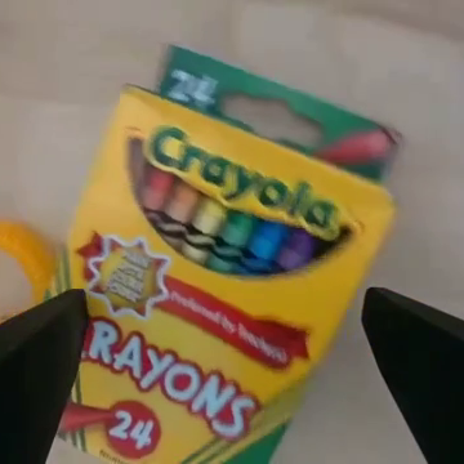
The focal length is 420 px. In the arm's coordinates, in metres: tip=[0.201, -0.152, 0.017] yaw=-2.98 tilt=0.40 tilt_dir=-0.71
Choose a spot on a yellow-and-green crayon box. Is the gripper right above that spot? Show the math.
Yellow-and-green crayon box: at (223, 259)
Going straight down, the gripper lands at: (223, 304)
Error right in the image ≈ 0.001 m
Error up in the image ≈ 0.013 m
Image right, in the arm's axes = (cos(yaw), sin(yaw)) = (cos(-2.98), sin(-2.98)) = (-0.987, -0.161)
Image up, in the arm's axes = (-sin(yaw), cos(yaw)) = (0.161, -0.987)
Move = error right × image right + error up × image up = 0.001 × (-0.987, -0.161) + 0.013 × (0.161, -0.987) = (0.001, -0.013) m
New position = tip + move = (0.201, -0.152) + (0.001, -0.013) = (0.202, -0.165) m
Distance to move = √(0.001² + (-0.013)²) = 0.013 m
Lined up (within 0.02 m)? 0.013 < 0.02, so yes
